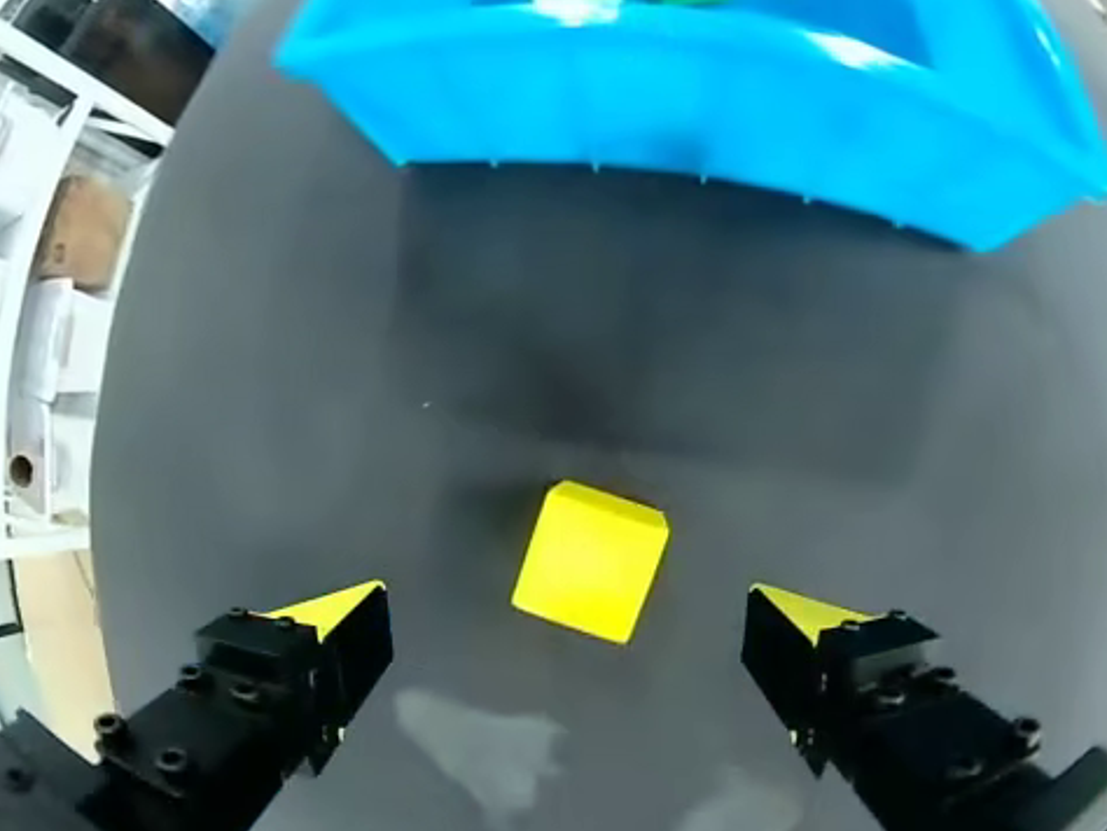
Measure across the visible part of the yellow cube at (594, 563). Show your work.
Actual span ≈ 3.1 cm
Edge pixels: (528, 541), (652, 582)
Span in pixels = √((652 - 528)² + (582 - 541)²) = 131 px
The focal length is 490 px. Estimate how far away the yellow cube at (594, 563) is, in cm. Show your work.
Depth = focal length × actual span / span in pixels = 490 × 3.1 / 131 = 11.6 cm
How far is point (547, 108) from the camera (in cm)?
11.4
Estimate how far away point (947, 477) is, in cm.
12.7
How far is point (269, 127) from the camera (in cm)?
17.5
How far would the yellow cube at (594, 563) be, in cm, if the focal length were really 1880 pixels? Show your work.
Depth = focal length × actual span / span in pixels = 1880 × 3.1 / 131 = 44.5 cm
